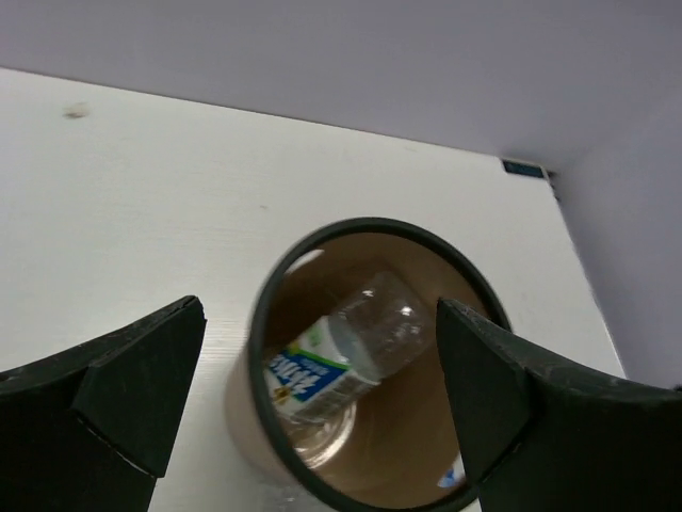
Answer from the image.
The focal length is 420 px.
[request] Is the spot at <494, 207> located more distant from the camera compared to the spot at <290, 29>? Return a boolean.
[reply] True
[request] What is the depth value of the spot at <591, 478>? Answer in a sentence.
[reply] In this image, the depth of the spot at <591, 478> is roughly 6.3 centimetres.
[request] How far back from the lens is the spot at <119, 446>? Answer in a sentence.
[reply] Along the camera's viewing axis, the spot at <119, 446> is 9.1 centimetres out.
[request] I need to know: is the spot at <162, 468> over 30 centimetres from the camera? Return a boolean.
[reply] False
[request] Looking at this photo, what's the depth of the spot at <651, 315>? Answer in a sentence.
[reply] The spot at <651, 315> is at a depth of 70.5 centimetres.
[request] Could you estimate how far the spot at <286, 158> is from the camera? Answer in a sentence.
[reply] In this image, the depth of the spot at <286, 158> is roughly 62.0 centimetres.
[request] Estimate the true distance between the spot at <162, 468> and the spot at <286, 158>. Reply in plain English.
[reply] Straight-line distance, the spot at <162, 468> to the spot at <286, 158>: 54.6 centimetres.
